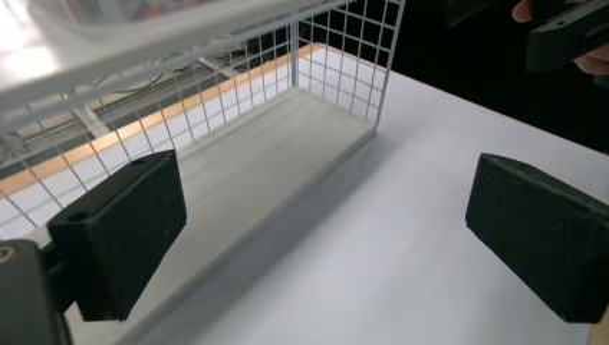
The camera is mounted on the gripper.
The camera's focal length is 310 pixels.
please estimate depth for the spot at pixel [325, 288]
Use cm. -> ~27 centimeters.
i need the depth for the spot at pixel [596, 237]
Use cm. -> ~6 centimeters.
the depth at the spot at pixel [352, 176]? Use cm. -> ~37 centimeters.
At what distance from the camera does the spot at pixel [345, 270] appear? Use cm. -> ~28 centimeters.
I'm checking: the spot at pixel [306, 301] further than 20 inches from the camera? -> No.
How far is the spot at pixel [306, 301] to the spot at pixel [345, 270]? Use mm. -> ~45 millimeters.
